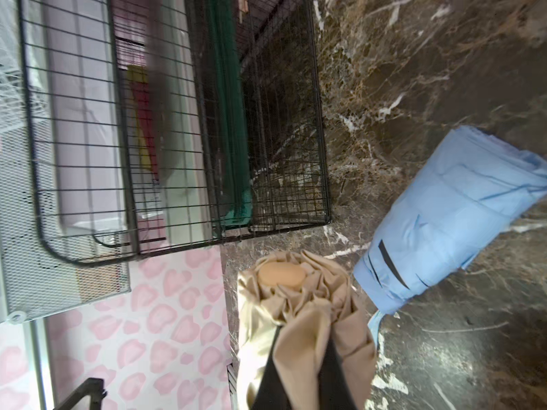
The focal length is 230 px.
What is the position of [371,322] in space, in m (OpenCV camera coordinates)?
(0.108, 0.120, 0.245)

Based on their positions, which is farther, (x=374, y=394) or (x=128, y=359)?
(x=128, y=359)

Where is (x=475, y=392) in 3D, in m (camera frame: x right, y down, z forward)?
(0.162, 0.140, 0.172)

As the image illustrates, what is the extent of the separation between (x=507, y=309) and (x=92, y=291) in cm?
62.6

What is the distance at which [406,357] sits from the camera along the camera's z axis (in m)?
0.219

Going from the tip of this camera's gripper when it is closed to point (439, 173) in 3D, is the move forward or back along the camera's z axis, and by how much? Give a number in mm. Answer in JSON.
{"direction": "forward", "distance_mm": 50}

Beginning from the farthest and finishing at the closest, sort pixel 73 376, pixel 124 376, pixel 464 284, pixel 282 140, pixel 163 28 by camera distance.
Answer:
pixel 124 376 → pixel 73 376 → pixel 282 140 → pixel 163 28 → pixel 464 284

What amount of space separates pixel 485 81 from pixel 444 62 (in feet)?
0.110

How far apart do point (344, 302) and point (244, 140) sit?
217 millimetres

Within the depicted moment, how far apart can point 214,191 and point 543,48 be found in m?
0.240

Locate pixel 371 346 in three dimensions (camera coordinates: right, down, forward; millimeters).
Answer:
(39, 52, 89)

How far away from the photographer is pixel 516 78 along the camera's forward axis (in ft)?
0.450

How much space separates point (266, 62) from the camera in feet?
1.258

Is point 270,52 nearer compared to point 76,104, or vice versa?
point 76,104

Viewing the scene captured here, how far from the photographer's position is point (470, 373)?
0.174m

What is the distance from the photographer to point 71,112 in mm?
188

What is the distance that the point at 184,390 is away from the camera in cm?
67.1

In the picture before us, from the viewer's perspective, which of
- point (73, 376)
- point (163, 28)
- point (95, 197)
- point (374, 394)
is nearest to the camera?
point (95, 197)

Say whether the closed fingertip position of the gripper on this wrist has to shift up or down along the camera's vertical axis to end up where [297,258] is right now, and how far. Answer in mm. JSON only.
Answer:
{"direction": "up", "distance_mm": 29}

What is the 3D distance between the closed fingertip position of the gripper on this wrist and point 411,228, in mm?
121

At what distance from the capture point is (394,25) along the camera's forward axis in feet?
0.656

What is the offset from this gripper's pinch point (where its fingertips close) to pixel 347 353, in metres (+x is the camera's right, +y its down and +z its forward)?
(0.017, 0.002, -0.007)

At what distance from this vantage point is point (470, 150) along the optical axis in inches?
5.00

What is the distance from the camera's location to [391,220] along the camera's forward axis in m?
0.180

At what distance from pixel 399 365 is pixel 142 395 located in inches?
26.99

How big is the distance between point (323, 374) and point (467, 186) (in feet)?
0.437
